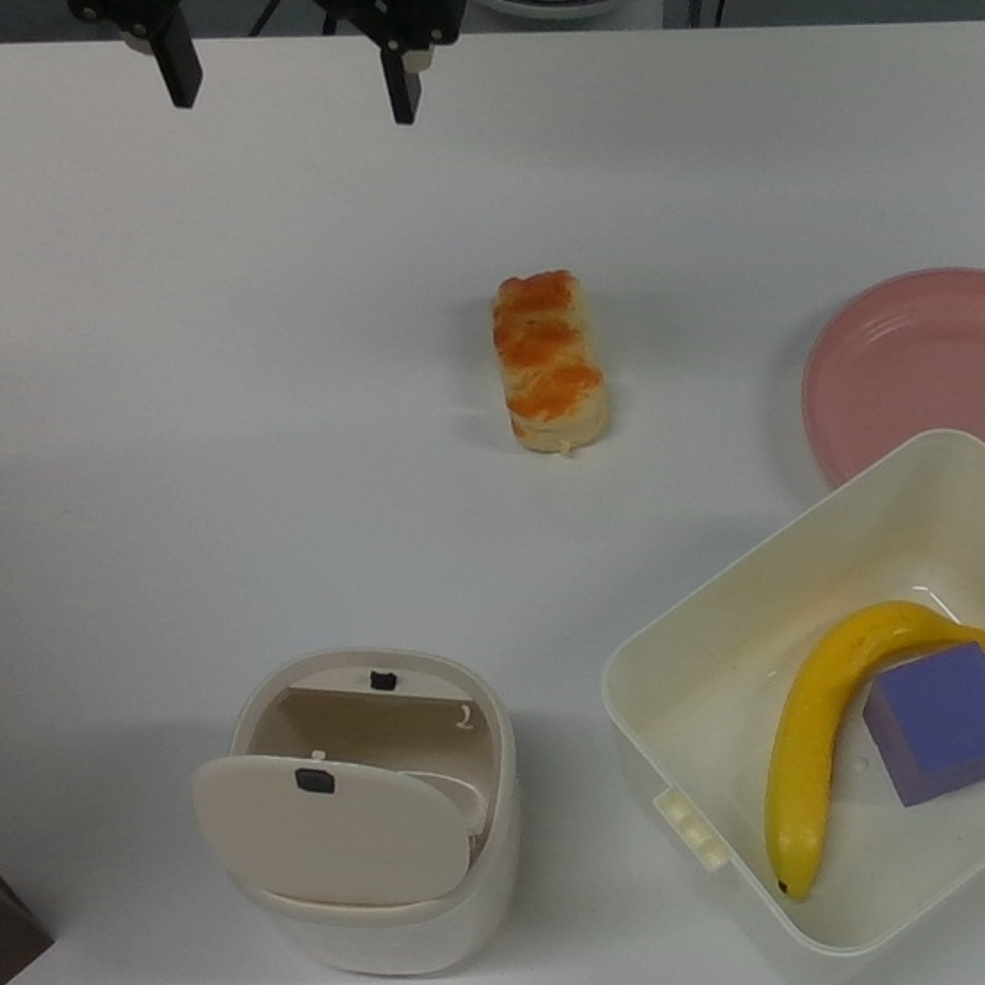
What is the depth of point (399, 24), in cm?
60.3
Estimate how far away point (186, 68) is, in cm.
64.4
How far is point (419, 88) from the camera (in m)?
0.633
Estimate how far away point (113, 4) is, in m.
0.611
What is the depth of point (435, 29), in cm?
59.7
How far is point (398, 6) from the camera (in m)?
0.608
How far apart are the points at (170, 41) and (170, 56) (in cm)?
0.5
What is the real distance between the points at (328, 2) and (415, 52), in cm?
4.2
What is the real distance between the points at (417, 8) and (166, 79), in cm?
11.9
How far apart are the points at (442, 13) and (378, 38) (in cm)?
3.0
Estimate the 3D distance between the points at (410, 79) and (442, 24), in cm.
3.9
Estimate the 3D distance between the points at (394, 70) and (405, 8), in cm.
2.5
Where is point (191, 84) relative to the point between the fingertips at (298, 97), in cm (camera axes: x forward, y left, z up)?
-0.2, 4.3, 0.4
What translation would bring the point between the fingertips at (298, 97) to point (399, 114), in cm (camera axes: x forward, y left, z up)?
-1.2, -4.4, -1.1
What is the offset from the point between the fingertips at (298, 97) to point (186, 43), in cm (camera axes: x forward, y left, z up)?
-1.1, 4.3, 1.8
